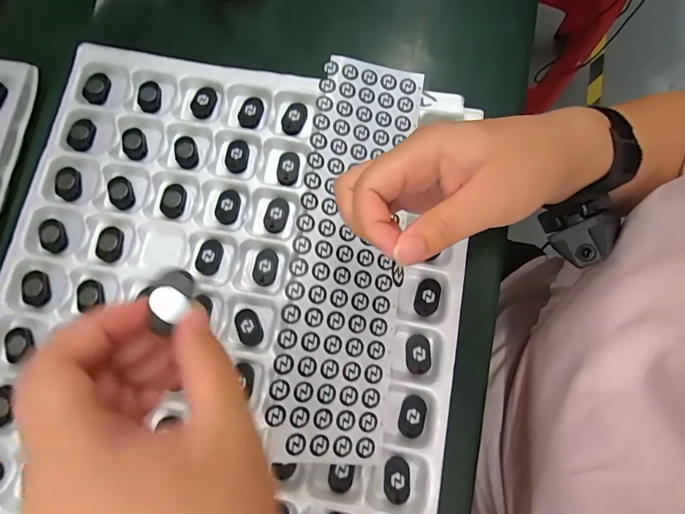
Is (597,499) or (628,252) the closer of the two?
(597,499)

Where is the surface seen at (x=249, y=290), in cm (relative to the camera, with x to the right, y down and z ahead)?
(-7.4, 2.7, 30.5)

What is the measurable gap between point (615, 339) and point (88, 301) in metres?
0.360

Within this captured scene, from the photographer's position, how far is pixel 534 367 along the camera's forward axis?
0.281 meters

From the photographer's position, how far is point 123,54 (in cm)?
33.1

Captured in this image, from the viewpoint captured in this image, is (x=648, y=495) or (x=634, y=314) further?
(x=634, y=314)

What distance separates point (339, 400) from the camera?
0.882ft

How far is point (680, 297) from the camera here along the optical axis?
0.203 m

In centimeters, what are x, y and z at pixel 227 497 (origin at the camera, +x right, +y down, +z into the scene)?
(-3.9, 8.1, 12.9)

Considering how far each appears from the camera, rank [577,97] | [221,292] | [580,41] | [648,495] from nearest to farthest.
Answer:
[648,495] < [221,292] < [580,41] < [577,97]

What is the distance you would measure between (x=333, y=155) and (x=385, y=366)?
16.4 cm

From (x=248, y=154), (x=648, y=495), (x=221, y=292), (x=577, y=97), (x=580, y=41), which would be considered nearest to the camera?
(x=648, y=495)

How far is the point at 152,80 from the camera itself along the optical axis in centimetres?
33.6

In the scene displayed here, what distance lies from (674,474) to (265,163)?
0.320 metres

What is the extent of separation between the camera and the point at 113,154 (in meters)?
0.318

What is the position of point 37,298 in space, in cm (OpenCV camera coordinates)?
(-23.6, 3.2, 29.7)

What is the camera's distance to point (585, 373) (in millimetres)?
230

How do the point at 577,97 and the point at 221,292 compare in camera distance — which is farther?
the point at 577,97

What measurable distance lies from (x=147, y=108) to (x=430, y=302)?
289 millimetres

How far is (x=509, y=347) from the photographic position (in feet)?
1.156

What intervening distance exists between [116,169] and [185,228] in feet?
0.264

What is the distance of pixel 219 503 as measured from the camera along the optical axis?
127 millimetres

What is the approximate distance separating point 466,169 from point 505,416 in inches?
9.28
